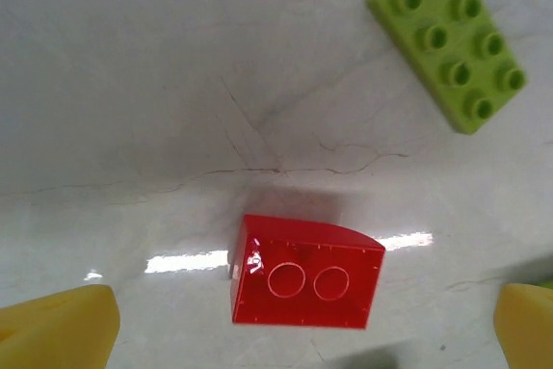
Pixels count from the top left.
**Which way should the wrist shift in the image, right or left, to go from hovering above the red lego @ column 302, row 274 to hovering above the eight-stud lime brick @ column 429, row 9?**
right

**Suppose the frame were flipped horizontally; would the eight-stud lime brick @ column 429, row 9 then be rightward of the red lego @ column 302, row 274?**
no

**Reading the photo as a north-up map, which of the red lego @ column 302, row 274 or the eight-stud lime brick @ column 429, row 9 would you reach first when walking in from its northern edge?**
the eight-stud lime brick

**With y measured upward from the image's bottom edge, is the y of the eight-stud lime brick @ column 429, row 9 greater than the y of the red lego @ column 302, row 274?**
yes

